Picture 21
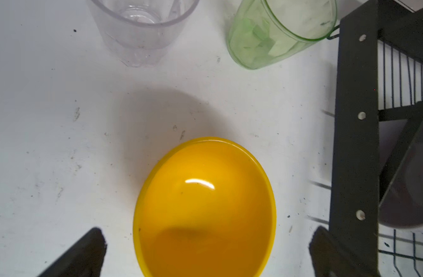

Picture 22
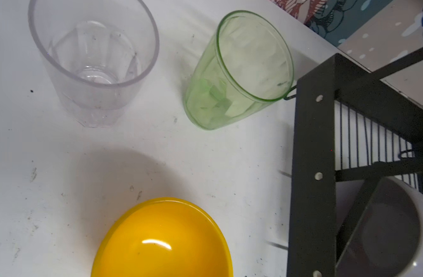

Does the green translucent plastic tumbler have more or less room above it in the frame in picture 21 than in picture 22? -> Less.
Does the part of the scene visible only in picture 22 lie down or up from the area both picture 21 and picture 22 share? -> Up.
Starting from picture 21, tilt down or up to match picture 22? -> Up.
